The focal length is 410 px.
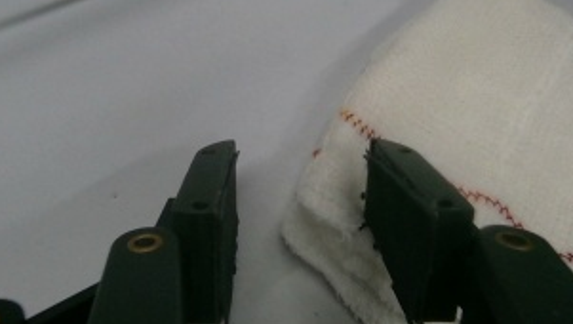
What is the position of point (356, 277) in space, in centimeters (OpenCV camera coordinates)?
(1.7, 2.8, 10.1)

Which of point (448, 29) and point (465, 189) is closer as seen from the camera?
point (465, 189)

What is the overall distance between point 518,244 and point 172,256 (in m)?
0.054

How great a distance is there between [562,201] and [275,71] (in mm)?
92

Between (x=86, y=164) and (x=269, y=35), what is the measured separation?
74 millimetres

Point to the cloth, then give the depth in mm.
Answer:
[351, 208], 97 mm

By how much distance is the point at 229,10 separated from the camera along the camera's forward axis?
14.3 cm

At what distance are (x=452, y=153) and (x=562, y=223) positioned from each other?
33 millimetres

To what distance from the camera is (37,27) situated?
12.3 cm

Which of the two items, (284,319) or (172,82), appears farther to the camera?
(172,82)

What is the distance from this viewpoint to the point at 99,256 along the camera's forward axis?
0.328 ft

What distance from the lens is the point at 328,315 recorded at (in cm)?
10.8

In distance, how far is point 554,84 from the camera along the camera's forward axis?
139 millimetres

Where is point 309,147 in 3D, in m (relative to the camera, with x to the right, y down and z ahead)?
(0.007, -0.004, 0.127)

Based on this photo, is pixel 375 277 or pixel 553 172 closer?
pixel 375 277

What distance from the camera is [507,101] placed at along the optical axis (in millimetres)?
131

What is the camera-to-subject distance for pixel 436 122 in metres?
0.121

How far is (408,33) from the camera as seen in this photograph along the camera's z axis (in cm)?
13.4
